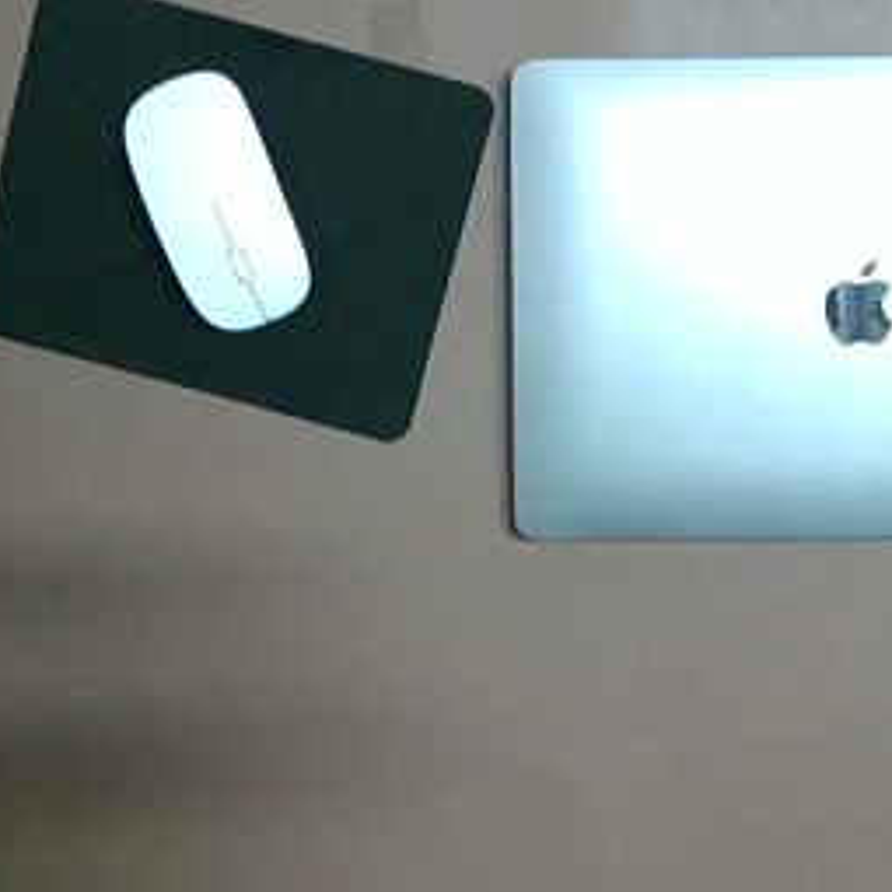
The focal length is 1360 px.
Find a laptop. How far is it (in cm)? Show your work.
Location: (837, 295)
Opposite edges: (860, 61), (860, 536)
Apparent size = 536 - 61 = 475 px
Real size ≈ 20.8 cm
Depth = focal length × real size / apparent size = 1360 × 20.8 / 475 = 59.6 cm
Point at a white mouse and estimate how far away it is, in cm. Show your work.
Location: (218, 208)
Opposite edges: (166, 81), (265, 324)
Apparent size = √((265 - 166)² + (324 - 81)²) = 262 px
Real size ≈ 11.1 cm
Depth = focal length × real size / apparent size = 1360 × 11.1 / 262 = 57.6 cm
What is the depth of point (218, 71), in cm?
59.2
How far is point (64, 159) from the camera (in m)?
0.599
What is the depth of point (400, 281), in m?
0.605
